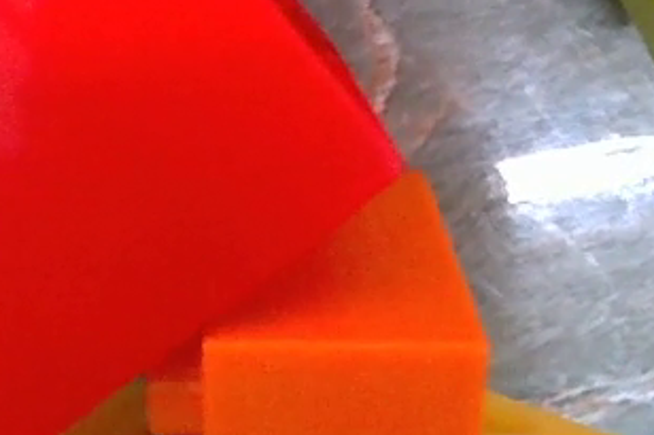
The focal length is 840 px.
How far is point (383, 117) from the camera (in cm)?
8.5
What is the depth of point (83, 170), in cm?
5.0
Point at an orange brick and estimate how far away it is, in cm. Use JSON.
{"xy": [342, 387], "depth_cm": 5.5}
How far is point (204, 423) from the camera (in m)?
0.057
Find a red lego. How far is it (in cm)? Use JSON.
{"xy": [45, 126], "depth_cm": 4.9}
